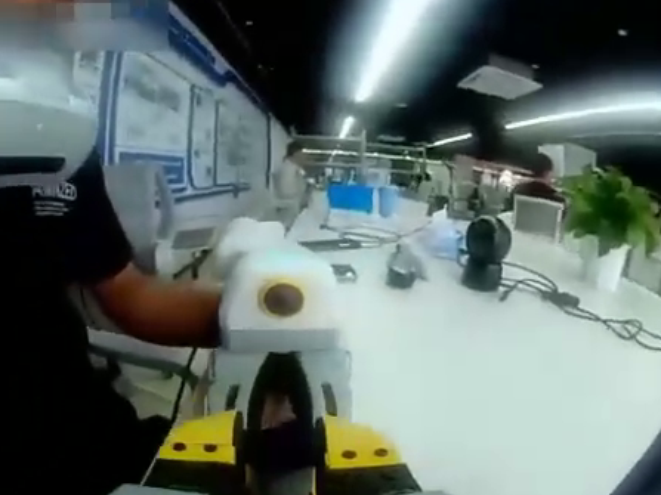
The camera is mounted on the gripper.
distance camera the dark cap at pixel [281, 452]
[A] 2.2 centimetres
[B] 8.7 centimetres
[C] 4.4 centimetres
B
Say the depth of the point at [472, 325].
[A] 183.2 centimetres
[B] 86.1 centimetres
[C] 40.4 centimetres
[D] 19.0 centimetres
C
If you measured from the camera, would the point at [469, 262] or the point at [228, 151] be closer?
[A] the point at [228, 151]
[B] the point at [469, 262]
B
